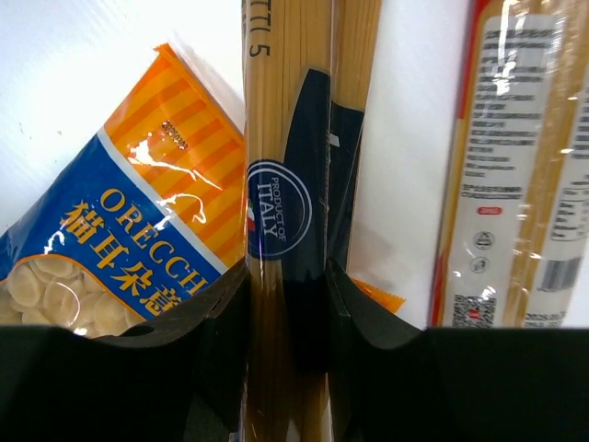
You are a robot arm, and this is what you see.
> In this picture, how far from the camera is the spot at x=525, y=28 in cm? Tell me briefly.
16.9 centimetres.
> Where along the depth axis is the spot at x=379, y=191, counting from the camera in cm? Tell me briefly.
Approximately 21.3 centimetres.
> Guess how far the spot at x=121, y=186 is from the lens. I need it in cm. Tell me briefly.
Close to 17.1 centimetres.
> What depth does the camera see the spot at x=343, y=18 at in cm? Tell me briefly.
I'd say 17.6 centimetres.
> The spot at x=186, y=203 is how far from the camera in cm? Tell me briefly.
It's roughly 17.6 centimetres from the lens.
> Give me the direct distance from the spot at x=343, y=18 to the spot at x=379, y=191. I need it in cm. Tell me briefly.
About 9.3 centimetres apart.
> Give me the depth of the spot at x=111, y=179. I need it in cm. Tell me briefly.
I'd estimate 17.1 centimetres.
> In three-dimensional space, how far apart are the spot at x=525, y=28 and the spot at x=340, y=118 in cm? Tell me briefly.
Approximately 9.6 centimetres.
